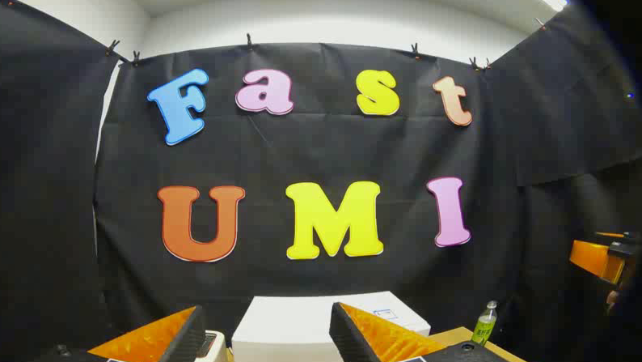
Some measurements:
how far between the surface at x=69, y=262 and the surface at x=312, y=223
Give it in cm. roughly 86.0 cm
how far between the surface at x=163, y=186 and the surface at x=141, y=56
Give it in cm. roughly 76.4 cm
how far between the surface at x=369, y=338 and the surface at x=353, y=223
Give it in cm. roughly 76.9 cm
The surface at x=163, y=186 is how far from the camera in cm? roughly 77.7 cm
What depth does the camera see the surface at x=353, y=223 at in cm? roughly 86.6 cm
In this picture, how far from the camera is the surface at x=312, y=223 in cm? roughly 84.7 cm
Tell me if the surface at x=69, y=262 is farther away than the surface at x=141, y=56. no
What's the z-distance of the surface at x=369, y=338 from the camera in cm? roughly 10.6 cm
